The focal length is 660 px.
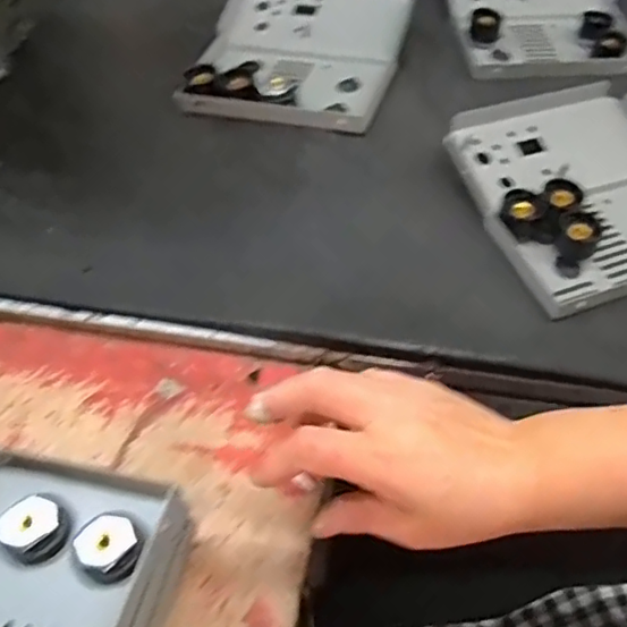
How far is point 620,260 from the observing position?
0.43 metres

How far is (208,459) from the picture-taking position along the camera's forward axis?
381 mm

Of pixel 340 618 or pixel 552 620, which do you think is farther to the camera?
pixel 340 618

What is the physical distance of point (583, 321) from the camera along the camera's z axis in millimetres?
400

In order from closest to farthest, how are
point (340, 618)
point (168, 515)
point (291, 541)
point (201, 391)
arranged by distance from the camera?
point (168, 515) < point (291, 541) < point (201, 391) < point (340, 618)

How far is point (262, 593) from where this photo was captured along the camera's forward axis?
1.084 feet

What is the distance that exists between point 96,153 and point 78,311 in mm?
154

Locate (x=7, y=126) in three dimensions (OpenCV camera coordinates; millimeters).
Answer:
(-235, -143, 563)

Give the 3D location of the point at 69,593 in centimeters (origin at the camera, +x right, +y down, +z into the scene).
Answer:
(-10.1, 11.8, 28.4)

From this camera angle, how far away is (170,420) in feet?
1.31

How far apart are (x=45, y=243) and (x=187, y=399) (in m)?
0.16

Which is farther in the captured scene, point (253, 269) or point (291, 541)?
point (253, 269)

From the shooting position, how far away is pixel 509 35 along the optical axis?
0.61 metres

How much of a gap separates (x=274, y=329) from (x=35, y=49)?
1.261ft

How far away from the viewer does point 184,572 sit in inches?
13.30

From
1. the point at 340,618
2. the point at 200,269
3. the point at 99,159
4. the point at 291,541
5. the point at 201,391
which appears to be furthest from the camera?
the point at 340,618

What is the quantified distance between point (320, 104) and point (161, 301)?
0.22 meters

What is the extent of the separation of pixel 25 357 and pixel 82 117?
23.0 cm

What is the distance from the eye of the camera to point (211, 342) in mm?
424

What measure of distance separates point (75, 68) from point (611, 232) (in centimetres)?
46.2

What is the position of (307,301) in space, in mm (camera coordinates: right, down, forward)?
(-3, -8, 447)

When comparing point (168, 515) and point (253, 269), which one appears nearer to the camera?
point (168, 515)

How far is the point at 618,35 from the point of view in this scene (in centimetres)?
57.2
